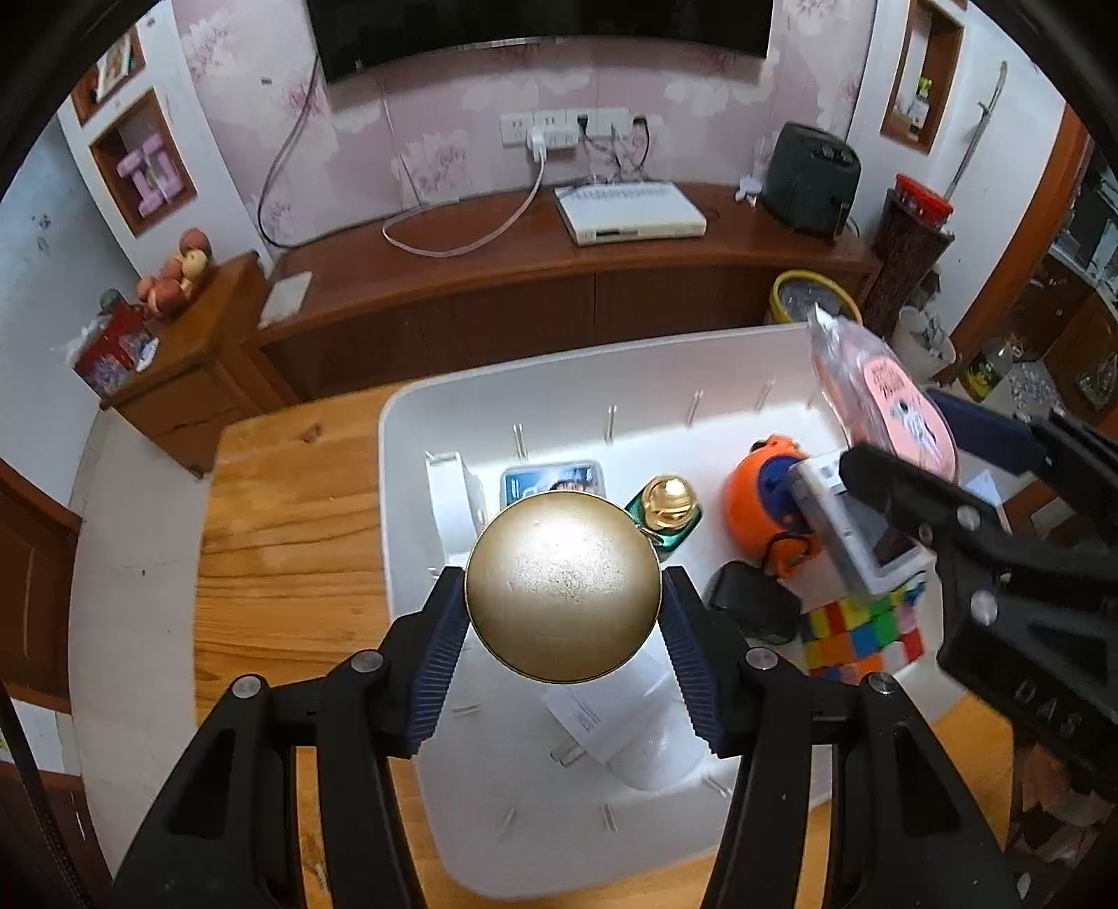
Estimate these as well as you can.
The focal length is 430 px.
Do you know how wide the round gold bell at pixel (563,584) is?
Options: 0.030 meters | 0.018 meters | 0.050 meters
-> 0.050 meters
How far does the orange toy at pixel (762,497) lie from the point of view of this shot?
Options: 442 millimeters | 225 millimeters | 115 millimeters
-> 225 millimeters
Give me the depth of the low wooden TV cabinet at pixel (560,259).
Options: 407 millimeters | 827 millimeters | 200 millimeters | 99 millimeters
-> 827 millimeters
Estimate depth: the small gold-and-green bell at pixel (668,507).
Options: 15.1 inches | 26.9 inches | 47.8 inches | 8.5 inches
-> 8.5 inches
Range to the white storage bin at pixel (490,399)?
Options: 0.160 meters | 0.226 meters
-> 0.226 meters
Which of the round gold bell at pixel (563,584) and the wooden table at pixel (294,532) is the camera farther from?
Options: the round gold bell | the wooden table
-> the wooden table
